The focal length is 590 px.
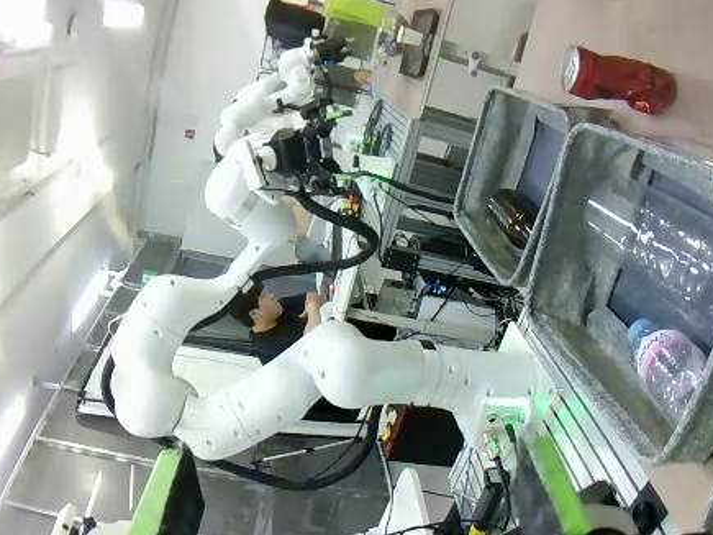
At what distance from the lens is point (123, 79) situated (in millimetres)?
4298

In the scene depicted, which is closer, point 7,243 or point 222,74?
point 7,243

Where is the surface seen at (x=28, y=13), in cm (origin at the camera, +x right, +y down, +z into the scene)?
(-172.1, -137.1, 260.6)

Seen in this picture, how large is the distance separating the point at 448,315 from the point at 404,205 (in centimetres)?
78.1

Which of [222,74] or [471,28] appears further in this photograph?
[222,74]

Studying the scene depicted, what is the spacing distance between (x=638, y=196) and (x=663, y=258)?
8.1cm

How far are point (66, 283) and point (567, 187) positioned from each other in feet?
13.582

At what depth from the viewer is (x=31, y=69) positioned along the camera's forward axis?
9.232 feet

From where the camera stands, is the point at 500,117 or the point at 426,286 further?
the point at 426,286

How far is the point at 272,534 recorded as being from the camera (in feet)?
11.214

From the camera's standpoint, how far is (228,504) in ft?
11.575

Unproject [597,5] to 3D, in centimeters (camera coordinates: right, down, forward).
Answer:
(34.2, -37.4, 73.8)

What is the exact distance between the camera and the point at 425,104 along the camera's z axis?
2.142 meters

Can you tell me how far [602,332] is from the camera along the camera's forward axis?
60.5 cm

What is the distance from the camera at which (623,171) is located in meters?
0.586

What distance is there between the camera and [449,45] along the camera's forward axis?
6.987 feet

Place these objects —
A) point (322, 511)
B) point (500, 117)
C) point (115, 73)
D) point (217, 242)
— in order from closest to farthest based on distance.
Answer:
point (500, 117) → point (322, 511) → point (115, 73) → point (217, 242)

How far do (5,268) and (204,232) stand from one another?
9.726 ft

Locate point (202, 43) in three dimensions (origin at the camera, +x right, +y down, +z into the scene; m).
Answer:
(-1.459, -2.159, 5.274)

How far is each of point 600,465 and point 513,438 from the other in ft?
0.765

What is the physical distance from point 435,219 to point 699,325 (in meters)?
2.223

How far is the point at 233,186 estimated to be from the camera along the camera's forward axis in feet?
3.263

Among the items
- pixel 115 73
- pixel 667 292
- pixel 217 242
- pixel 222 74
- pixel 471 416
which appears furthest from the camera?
pixel 217 242
